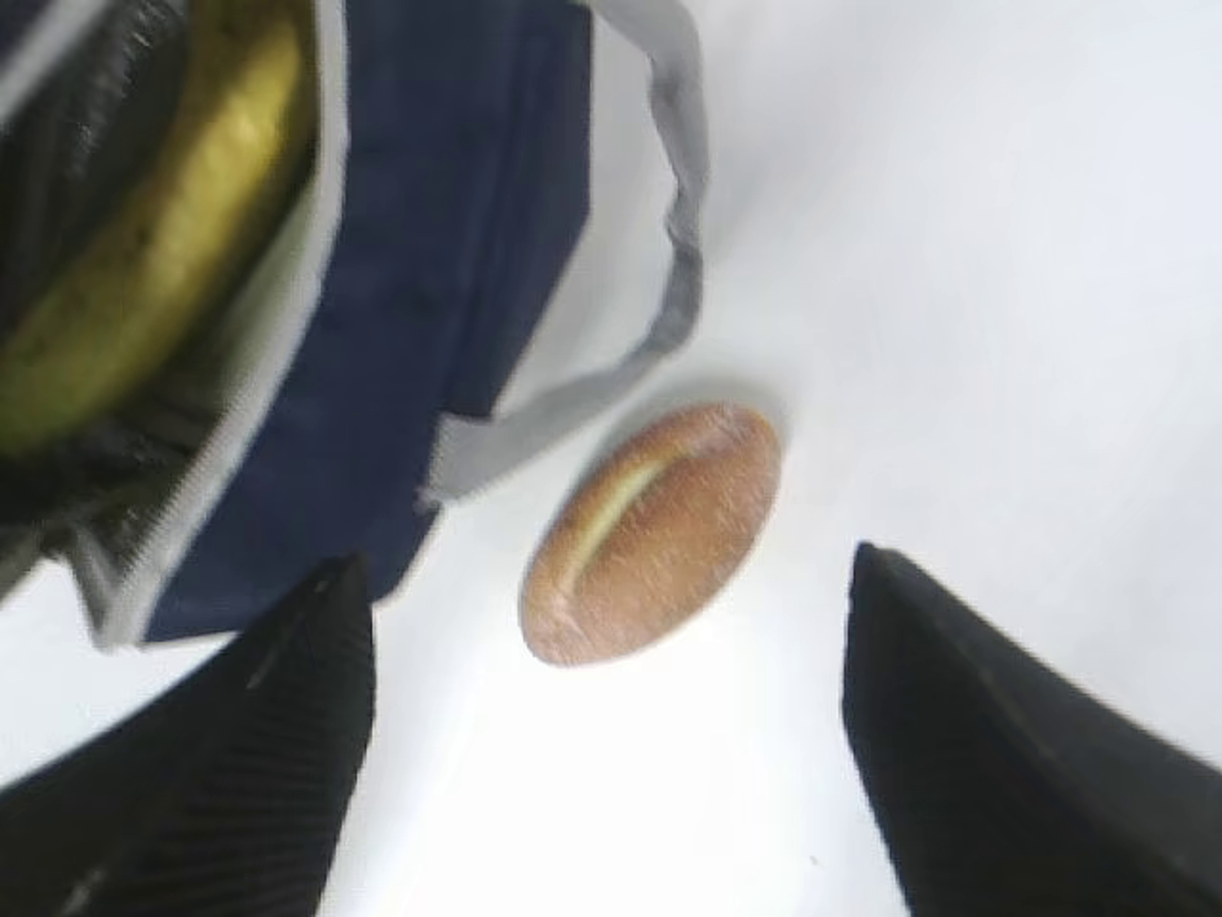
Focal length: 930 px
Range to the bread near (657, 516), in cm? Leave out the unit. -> 30.6
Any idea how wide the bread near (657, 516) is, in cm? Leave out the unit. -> 5.8
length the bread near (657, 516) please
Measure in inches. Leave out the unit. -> 4.6
